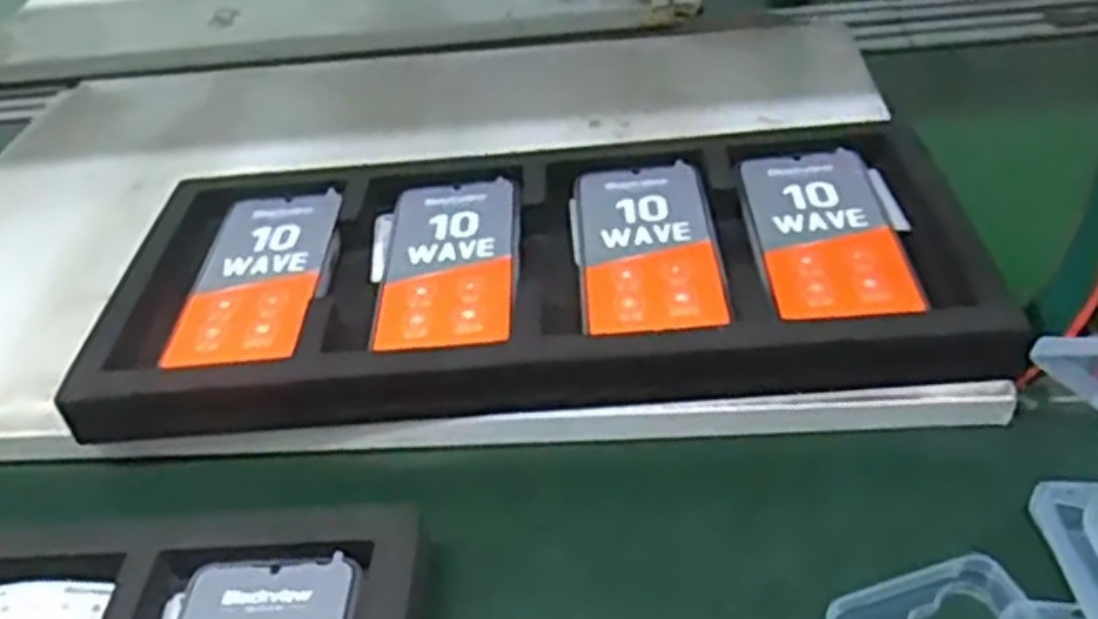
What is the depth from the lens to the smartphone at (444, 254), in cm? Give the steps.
Edges: (446, 186), (446, 347)
True span parallel to the image plane ≈ 9.5 cm
Apparent span = 347 - 186 = 161 px
Focal length ≈ 1020 px
Depth = focal length × true span / apparent span = 1020 × 9.5 / 161 = 60.2 cm
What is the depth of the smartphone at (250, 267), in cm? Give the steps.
Edges: (159, 366), (340, 195)
True span parallel to the image plane ≈ 14.8 cm
Apparent span = √((340 - 159)² + (366 - 195)²) = 249 px
Depth = focal length × true span / apparent span = 1020 × 14.8 / 249 = 60.6 cm
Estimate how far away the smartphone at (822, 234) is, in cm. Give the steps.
Edges: (740, 164), (928, 308)
True span parallel to the image plane ≈ 13.5 cm
Apparent span = √((928 - 740)² + (308 - 164)²) = 237 px
Depth = focal length × true span / apparent span = 1020 × 13.5 / 237 = 58.1 cm
